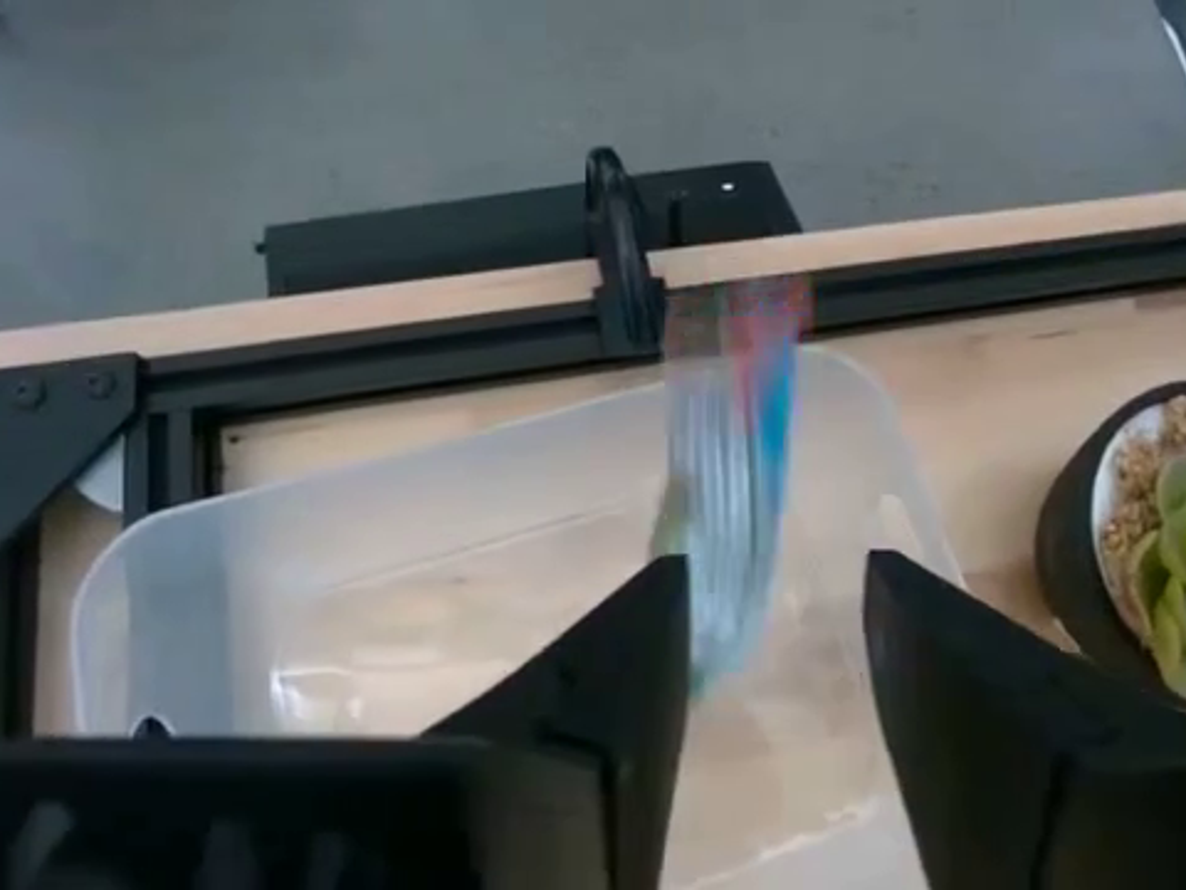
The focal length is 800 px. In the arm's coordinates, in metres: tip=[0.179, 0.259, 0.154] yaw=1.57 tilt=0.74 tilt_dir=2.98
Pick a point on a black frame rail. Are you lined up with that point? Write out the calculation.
Black frame rail: at (16, 423)
Spot straight below the gripper: (672, 697)
Offset right in the picture ≈ -0.208 m
Offset up in the picture ≈ 0.077 m
Picture right, in the arm's axes = (cos(yaw), sin(yaw)) = (cos(1.57), sin(1.57)) = (0.001, 1.000)
Picture up, in the arm's axes = (-sin(yaw), cos(yaw)) = (-1.000, 0.001)
Move = offset right × picture right + offset up × picture up = -0.208 × (0.001, 1.000) + 0.077 × (-1.000, 0.001) = (-0.077, -0.208) m
Goal = tip + move = (0.179, 0.259) + (-0.077, -0.208) = (0.102, 0.051) m
Length of the move = √((-0.077)² + (-0.208)²) = 0.222 m
Lined up (within 0.02 m)? 0.222 ≥ 0.02, so no
